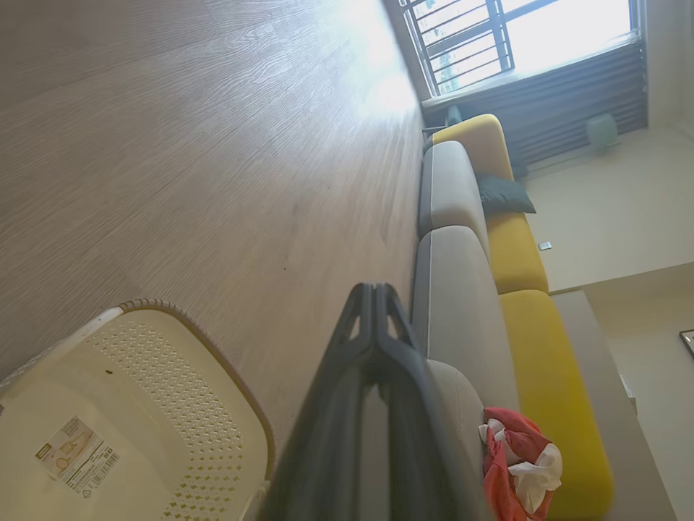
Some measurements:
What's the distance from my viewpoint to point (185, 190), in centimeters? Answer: It's roughly 66.6 centimeters from the lens.
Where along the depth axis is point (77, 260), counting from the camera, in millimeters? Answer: About 488 millimeters.
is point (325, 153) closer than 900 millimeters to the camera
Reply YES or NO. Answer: NO.
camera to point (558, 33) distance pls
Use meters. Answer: Depth: 3.190 meters.
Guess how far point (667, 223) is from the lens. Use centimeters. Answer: Approximately 228.5 centimeters.
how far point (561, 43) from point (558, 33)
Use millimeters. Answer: Best guess: 97 millimeters.
